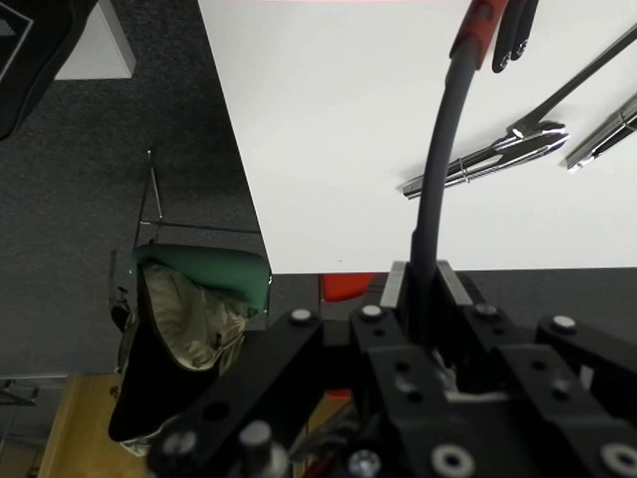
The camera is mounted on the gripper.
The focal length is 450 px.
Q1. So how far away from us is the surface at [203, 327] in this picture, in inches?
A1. Approximately 55.1 in.

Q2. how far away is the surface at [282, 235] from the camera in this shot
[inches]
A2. About 28.5 in.

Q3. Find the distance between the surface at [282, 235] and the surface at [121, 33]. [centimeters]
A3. 37.4 cm or so.

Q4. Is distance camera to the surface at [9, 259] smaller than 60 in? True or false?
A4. false

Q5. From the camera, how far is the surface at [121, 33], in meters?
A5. I'd estimate 0.424 m.

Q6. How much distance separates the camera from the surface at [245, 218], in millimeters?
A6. It's about 1992 mm away.

